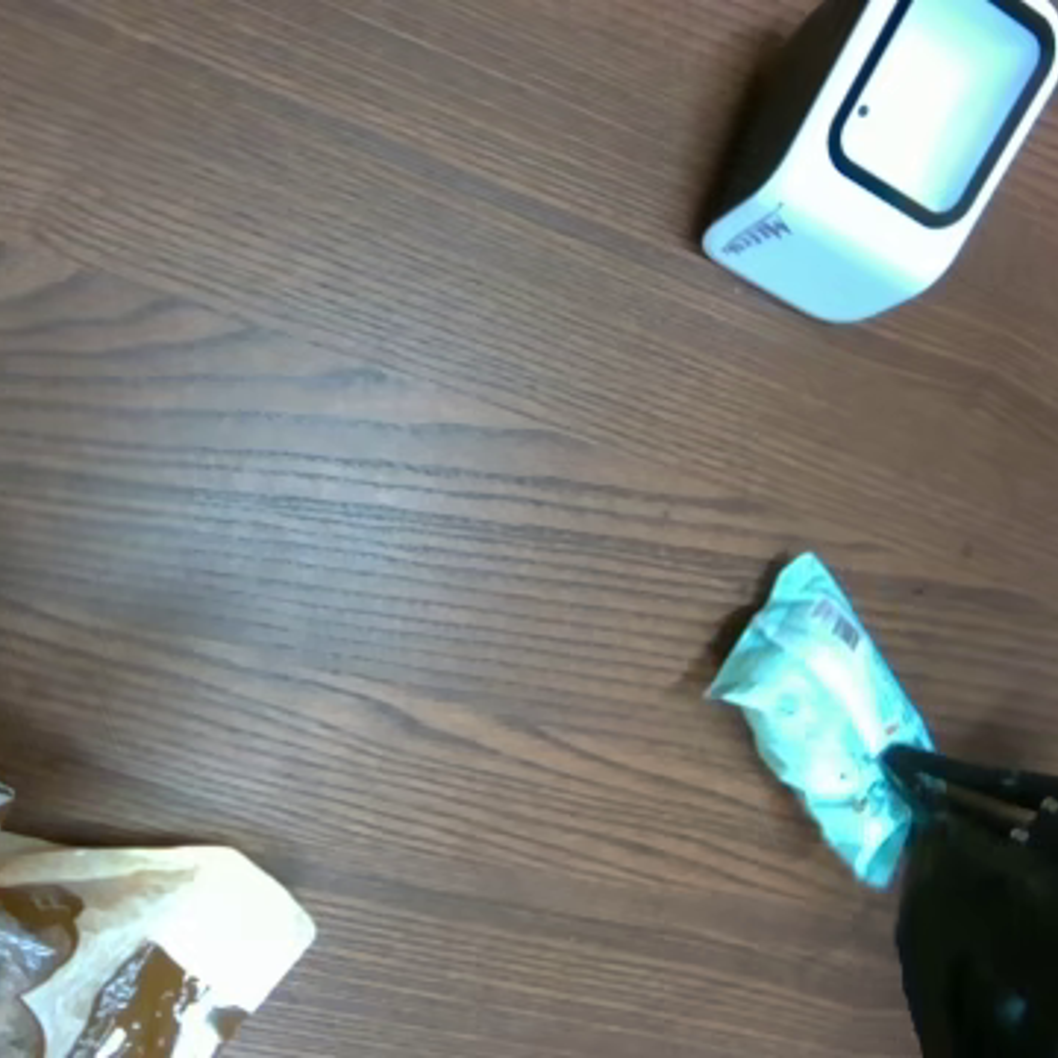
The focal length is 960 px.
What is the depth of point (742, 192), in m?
0.395
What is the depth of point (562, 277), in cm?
40.4
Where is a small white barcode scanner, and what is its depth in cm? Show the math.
Pixel: (906, 83)
Opposite edges: (773, 68), (989, 194)
Span in the image = √((989 − 773)² + (194 − 68)²) = 250 px
Real span ≈ 10.4 cm
Depth = focal length × real span / span in the image = 960 × 10.4 / 250 = 39.9 cm
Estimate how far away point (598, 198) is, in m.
0.409
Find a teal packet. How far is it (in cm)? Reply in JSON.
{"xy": [803, 677], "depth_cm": 39.9}
